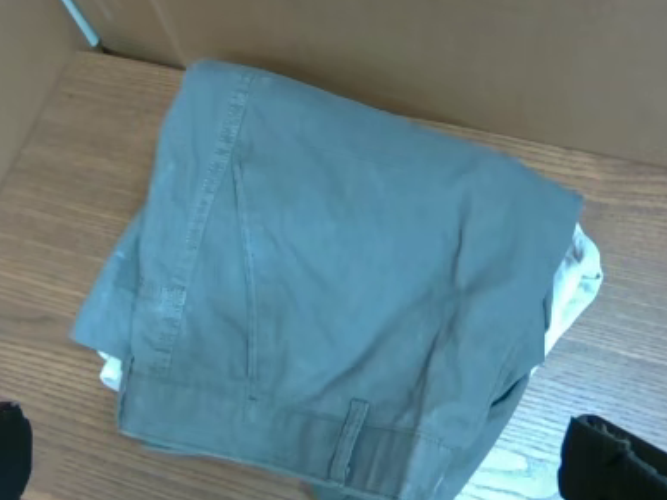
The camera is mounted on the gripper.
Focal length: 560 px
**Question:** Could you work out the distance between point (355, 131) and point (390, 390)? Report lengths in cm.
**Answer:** 16 centimeters

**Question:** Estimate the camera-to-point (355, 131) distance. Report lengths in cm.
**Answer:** 37 centimeters

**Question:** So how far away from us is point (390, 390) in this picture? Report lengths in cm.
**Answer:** 32 centimeters

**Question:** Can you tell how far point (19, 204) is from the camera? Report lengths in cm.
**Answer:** 48 centimeters

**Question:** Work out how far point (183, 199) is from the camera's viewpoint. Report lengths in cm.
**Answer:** 36 centimeters

